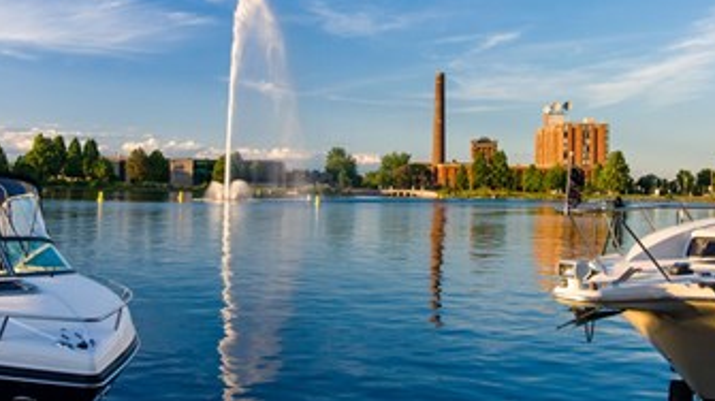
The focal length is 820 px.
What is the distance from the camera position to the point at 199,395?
479 inches

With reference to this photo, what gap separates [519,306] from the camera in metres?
20.7

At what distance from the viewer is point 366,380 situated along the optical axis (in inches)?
518

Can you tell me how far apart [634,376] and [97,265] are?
18.9 m

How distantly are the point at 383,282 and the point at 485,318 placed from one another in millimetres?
6513

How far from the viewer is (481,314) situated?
19302mm

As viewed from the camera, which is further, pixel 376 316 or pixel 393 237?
pixel 393 237

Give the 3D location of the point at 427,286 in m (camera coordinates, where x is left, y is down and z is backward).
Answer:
(-2.04, 2.49, -24.09)

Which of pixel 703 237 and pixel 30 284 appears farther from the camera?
pixel 703 237

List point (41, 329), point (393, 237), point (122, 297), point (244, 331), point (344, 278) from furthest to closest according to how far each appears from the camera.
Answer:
point (393, 237) > point (344, 278) > point (244, 331) > point (122, 297) > point (41, 329)

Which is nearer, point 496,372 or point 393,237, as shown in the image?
point 496,372

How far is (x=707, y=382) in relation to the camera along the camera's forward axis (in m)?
11.2

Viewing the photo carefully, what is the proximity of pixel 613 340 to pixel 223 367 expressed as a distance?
7.96 metres

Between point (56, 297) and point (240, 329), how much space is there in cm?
761

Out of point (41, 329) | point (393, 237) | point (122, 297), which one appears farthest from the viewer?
point (393, 237)

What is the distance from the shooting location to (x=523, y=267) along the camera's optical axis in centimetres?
2970

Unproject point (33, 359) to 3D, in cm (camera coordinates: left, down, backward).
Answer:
(333, 163, -851)

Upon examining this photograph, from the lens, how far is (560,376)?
13.7m

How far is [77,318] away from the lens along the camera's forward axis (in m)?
9.19

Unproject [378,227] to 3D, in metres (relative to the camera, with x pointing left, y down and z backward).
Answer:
(-1.41, 1.76, -54.98)

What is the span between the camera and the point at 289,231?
48.0 meters

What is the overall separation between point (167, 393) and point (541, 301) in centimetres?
1187

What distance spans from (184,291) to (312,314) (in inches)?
190
